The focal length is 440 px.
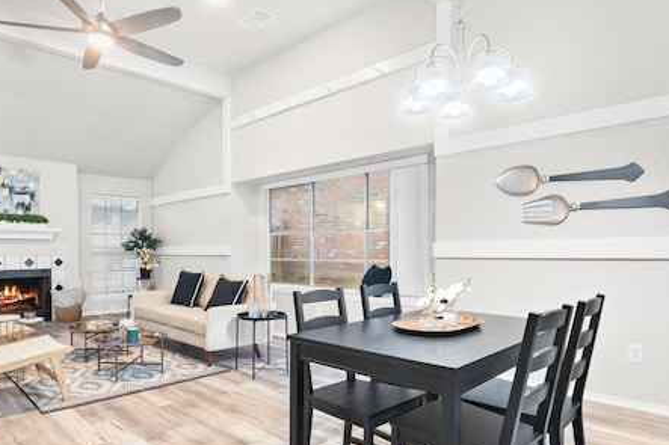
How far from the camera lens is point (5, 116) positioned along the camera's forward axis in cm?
562

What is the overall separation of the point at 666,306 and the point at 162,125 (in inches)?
254

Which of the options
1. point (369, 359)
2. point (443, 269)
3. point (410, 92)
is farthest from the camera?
point (443, 269)

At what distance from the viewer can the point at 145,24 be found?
346 cm

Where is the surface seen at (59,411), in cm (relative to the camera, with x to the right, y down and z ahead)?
(-198, 136, 290)

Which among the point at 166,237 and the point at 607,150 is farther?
the point at 166,237

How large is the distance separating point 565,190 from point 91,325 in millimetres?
4268

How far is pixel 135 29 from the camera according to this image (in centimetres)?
349

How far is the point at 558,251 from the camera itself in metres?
3.48

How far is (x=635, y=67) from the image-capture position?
129 inches

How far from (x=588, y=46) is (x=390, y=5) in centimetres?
191

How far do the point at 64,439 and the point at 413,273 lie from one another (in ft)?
11.1

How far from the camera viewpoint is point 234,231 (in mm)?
6133

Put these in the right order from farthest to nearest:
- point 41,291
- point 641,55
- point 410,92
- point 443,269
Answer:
point 41,291 > point 443,269 > point 641,55 > point 410,92

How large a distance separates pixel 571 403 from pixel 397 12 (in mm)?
3809

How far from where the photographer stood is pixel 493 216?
150 inches

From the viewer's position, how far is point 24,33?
446cm

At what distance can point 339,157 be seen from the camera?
490 cm

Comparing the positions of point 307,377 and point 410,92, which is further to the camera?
point 410,92

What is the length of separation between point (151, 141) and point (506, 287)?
19.0 ft

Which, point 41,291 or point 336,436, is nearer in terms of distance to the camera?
point 336,436

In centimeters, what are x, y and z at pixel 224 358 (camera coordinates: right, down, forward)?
(-120, 147, 454)

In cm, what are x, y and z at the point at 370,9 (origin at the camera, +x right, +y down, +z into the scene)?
(33, -214, 473)
